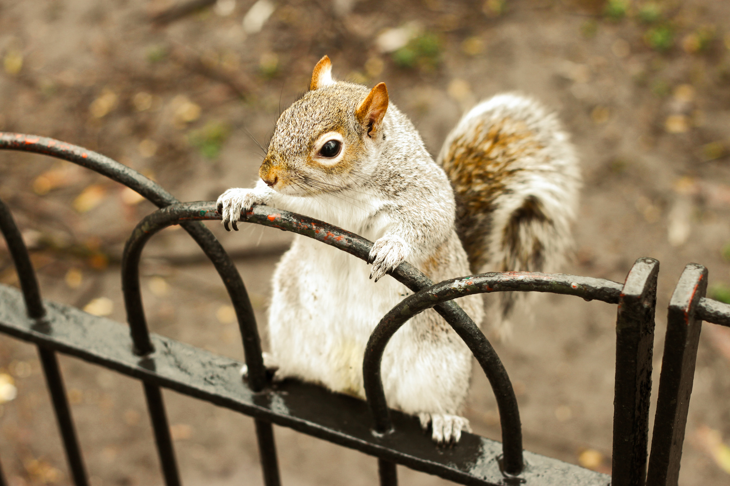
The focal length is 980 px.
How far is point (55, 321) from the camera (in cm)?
55.8
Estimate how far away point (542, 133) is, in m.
0.720
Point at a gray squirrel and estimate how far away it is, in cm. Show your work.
Location: (404, 222)
Edges: (288, 376), (515, 94)
Apparent size = sqrt((515 - 288)**2 + (376 - 94)**2) = 362 px
Actual size ~ 22.0 cm
Depth = focal length * actual size / apparent size = 980 * 22.0 / 362 = 59.6 cm
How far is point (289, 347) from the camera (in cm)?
60.7
